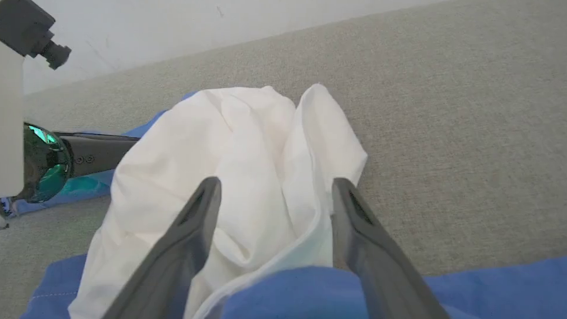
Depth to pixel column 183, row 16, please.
About 50cm from the camera.
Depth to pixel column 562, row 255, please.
About 15cm from the camera.
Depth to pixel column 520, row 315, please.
About 13cm from the camera.
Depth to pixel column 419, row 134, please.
About 21cm from the camera.
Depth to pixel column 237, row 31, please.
About 52cm from the camera.
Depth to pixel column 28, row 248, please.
About 22cm from the camera.
